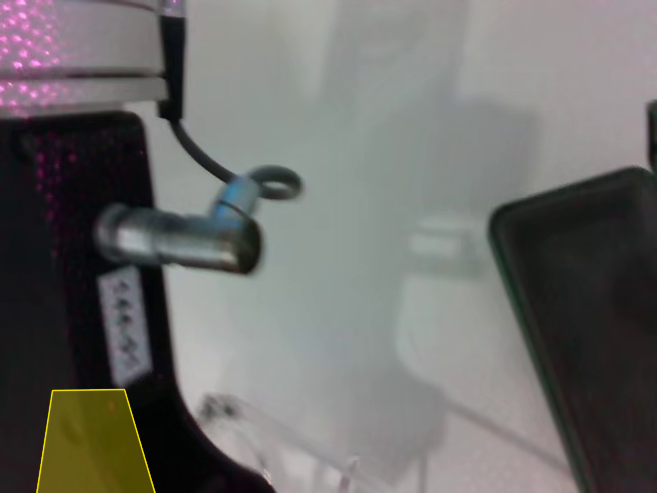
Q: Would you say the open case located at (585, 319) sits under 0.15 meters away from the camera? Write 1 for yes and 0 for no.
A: 0
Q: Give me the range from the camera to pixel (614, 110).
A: 0.272 meters
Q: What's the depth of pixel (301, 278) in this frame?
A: 0.273 meters
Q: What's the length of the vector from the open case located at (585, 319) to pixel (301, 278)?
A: 0.116 meters
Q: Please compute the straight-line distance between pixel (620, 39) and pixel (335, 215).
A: 0.149 meters
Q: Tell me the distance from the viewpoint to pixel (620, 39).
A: 0.280 meters
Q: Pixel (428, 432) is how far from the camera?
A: 0.250 meters
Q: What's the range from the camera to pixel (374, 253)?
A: 0.271 meters
